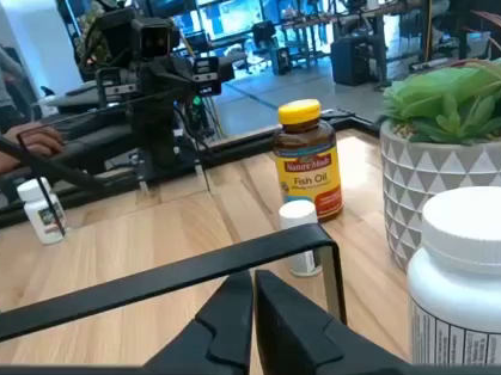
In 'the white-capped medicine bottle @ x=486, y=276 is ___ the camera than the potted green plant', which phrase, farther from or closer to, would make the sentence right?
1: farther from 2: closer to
2
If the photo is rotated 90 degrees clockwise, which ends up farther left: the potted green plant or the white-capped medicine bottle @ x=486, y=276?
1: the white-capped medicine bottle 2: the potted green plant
1
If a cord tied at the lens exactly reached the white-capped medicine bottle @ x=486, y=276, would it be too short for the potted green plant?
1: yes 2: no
1
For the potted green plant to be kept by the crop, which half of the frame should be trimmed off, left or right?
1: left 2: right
1
